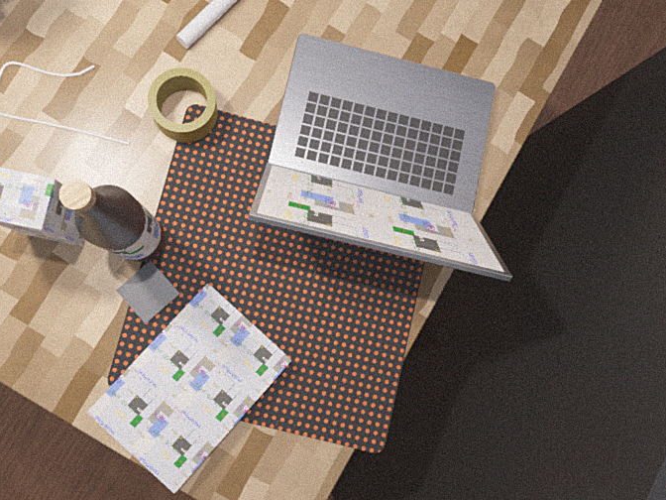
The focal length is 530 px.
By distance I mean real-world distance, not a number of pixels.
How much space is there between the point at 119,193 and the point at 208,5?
0.406 meters

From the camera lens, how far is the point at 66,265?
782 mm

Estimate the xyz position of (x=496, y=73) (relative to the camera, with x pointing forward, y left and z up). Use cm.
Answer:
(92.3, -27.7, 29.9)

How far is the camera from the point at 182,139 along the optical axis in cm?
81.5

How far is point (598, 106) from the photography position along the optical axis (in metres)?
1.197

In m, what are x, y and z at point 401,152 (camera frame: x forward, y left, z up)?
(0.867, -0.111, 0.158)

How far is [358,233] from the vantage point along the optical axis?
679 mm

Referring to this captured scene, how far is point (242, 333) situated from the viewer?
782 millimetres

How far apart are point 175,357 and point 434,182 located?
0.486 meters

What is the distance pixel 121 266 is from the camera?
0.794 metres

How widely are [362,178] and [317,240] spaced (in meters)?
0.123

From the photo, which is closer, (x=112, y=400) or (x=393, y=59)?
(x=112, y=400)

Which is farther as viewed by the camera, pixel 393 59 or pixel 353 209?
pixel 393 59

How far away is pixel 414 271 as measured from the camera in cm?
86.0

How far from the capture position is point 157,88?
0.785 meters

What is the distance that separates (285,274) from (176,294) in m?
0.169

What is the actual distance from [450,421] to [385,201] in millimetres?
442

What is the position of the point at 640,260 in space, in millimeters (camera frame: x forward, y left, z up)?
(741, -413, -14)

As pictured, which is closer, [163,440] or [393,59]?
[163,440]

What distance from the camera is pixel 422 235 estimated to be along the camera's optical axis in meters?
0.729

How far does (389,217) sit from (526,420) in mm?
345
